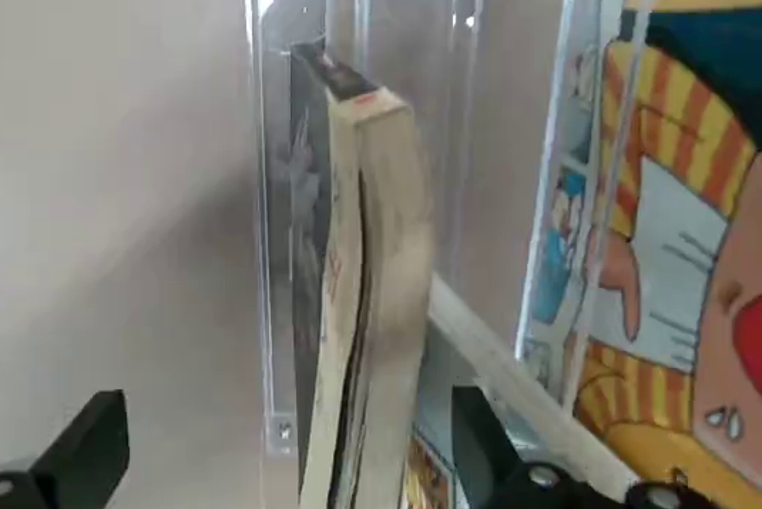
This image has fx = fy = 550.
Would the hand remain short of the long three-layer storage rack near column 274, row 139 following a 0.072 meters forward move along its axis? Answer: Yep
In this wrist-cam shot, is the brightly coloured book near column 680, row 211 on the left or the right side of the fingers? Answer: right
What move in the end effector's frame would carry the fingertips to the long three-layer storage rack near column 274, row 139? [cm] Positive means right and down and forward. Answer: -2.2, -6.9, 17.9
